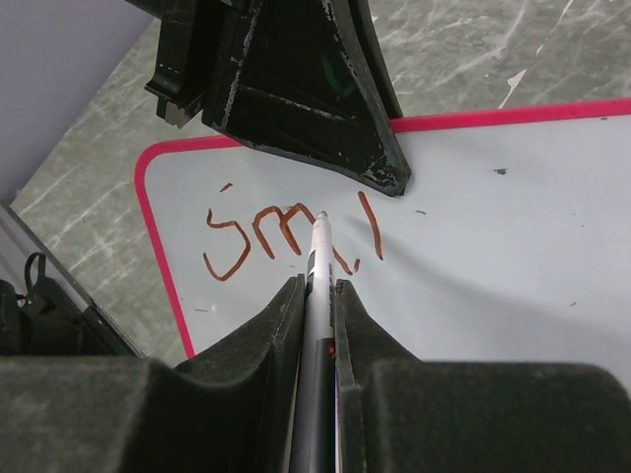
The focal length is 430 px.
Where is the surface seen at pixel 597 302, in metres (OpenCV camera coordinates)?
(0.122, 0.028, 0.178)

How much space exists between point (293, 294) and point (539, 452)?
101 millimetres

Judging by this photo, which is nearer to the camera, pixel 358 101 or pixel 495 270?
pixel 358 101

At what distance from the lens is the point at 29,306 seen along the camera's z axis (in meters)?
0.500

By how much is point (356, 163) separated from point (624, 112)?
10.1cm

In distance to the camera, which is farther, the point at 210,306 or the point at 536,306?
the point at 210,306

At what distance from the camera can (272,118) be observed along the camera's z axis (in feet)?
0.550

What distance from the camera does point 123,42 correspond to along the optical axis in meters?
0.642

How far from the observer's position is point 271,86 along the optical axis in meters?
0.159

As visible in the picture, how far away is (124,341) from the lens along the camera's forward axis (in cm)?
45.5

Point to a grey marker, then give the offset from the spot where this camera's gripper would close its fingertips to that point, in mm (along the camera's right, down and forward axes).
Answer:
(315,286), offset (-2, -2, -9)

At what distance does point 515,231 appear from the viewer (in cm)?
18.0

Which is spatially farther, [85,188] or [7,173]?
[7,173]

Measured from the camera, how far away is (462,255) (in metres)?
0.192

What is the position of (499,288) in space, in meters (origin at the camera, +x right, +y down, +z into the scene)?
(0.084, 0.024, 0.192)

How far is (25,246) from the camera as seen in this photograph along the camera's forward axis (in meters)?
0.559

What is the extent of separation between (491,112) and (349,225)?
0.257ft
